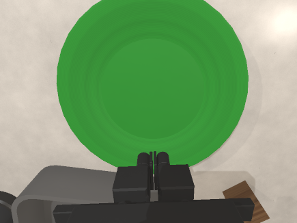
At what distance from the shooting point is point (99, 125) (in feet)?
0.935

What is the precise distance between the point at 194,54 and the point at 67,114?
0.196 metres

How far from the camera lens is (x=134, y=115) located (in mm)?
284

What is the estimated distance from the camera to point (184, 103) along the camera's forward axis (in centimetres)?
27.5

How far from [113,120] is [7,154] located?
0.642 feet

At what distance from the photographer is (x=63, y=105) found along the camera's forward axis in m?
0.263

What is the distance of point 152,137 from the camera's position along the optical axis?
0.296 metres

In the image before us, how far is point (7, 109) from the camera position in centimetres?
29.2

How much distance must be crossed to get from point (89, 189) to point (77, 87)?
0.504ft

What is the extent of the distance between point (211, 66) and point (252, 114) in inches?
4.09

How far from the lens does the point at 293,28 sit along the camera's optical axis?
0.237 meters

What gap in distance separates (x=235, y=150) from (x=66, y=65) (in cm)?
28.7

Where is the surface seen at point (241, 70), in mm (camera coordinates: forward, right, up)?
(239, 122, 53)

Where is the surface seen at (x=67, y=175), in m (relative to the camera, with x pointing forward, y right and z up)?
(0.306, -0.131, -0.104)

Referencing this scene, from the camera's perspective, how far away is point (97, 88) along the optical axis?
10.61 inches

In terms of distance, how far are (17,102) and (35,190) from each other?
0.436 feet

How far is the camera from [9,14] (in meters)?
0.245

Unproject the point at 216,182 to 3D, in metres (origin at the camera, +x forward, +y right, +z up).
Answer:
(0.329, 0.122, -0.127)
